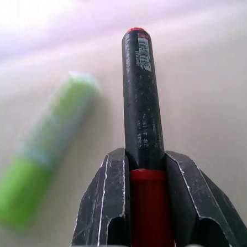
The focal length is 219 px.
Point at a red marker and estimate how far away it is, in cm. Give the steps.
Position in the image: (144, 110)
Edge pixels: (125, 146), (162, 142)
Apparent size = sqrt((162 - 125)^2 + (146 - 142)^2) = 37 px
Physical size: about 1.6 cm
Distance from the camera = focal length * physical size / apparent size = 219 * 1.6 / 37 = 9.5 cm
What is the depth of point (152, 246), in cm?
7.2
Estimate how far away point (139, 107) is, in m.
0.10
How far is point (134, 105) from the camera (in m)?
0.10
